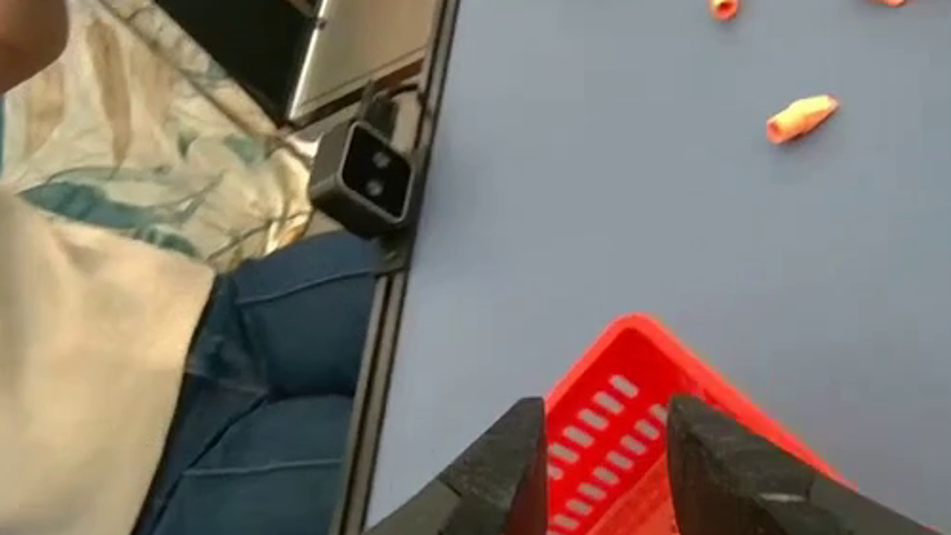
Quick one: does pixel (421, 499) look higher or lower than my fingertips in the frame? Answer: lower
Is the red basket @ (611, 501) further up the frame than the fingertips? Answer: no
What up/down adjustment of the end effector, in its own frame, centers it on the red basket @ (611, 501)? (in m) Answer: down by 0.080
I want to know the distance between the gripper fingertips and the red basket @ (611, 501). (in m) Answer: 0.116
